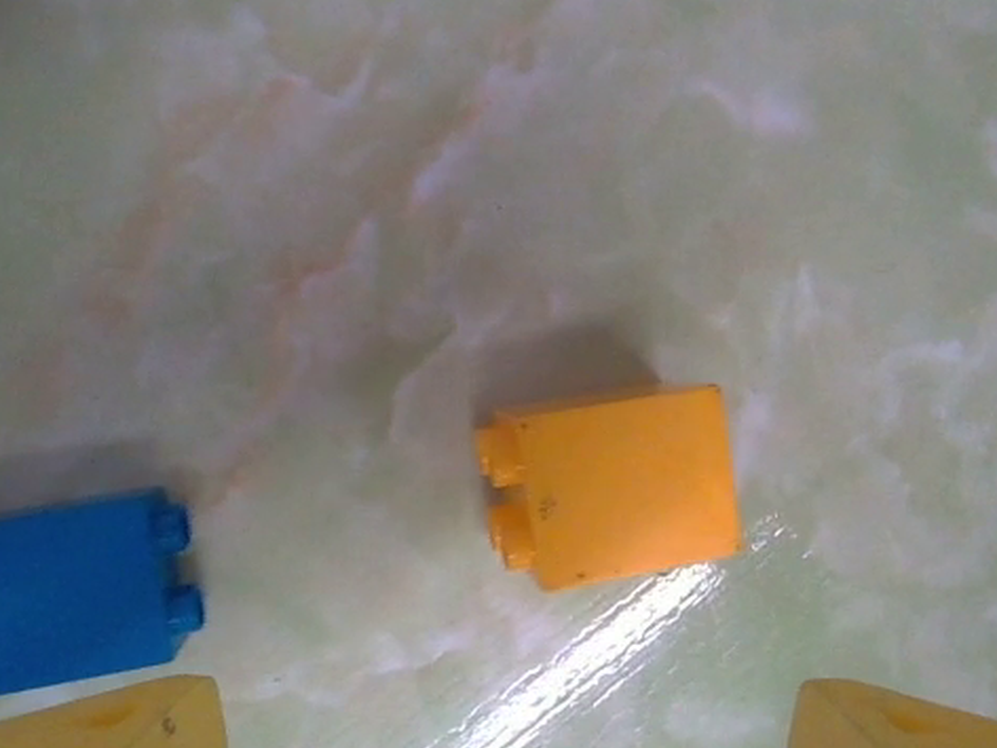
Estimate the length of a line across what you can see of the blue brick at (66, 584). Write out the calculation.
Real size ≈ 3.2 cm
Edges: (52, 506), (84, 678)
Size in the image = √((84 - 52)² + (678 - 506)²) = 175 px
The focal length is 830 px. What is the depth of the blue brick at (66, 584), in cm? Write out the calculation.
Depth = focal length · real size / size in the image = 830 · 3.2 / 175 = 15.2 cm
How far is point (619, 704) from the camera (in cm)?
18.3
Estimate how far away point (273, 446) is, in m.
0.169
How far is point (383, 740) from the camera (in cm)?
17.6
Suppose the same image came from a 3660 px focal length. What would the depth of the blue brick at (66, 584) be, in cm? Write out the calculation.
Depth = focal length · real size / size in the image = 3660 · 3.2 / 175 = 66.9 cm
